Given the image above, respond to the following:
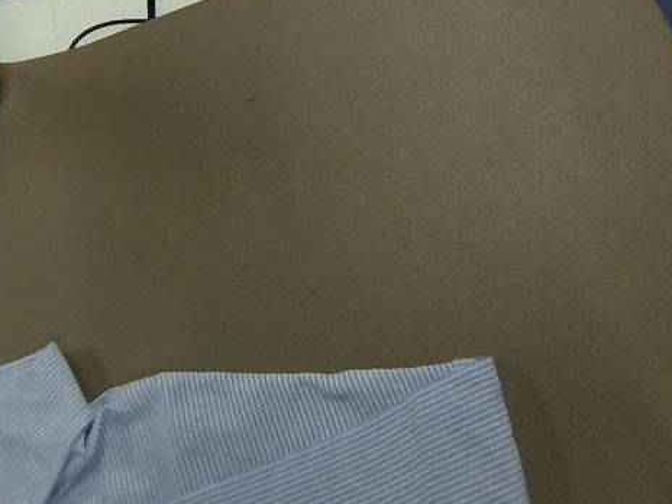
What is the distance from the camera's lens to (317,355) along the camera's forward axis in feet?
1.038

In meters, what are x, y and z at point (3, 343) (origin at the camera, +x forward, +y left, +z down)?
(0.353, 0.179, 0.050)

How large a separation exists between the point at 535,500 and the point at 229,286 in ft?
0.546

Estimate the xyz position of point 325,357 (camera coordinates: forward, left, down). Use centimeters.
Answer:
(31.5, 0.5, 4.9)

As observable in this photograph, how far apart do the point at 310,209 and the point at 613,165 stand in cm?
14.4

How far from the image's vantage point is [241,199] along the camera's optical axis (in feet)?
1.152

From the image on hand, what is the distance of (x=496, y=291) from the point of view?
310 mm

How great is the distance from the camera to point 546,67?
0.339m

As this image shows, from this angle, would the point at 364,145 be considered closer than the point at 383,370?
No

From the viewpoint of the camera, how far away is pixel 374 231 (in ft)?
1.084

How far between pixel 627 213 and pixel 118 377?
25.5 cm

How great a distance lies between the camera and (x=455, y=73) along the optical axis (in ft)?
1.143

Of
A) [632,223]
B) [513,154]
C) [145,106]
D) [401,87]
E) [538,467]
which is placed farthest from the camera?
[145,106]

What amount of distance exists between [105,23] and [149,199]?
0.262m

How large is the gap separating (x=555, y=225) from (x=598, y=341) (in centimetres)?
5.5

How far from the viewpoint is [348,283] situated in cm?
32.4

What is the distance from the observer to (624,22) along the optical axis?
1.106 feet

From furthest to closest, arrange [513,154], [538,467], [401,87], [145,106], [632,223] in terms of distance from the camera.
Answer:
[145,106], [401,87], [513,154], [632,223], [538,467]

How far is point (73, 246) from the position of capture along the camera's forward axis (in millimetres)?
363

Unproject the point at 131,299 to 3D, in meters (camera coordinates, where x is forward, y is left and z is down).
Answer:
(0.346, 0.107, 0.025)

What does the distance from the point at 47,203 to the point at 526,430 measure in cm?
27.9

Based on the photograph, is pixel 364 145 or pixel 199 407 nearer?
pixel 199 407

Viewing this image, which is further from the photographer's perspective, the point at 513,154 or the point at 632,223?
the point at 513,154
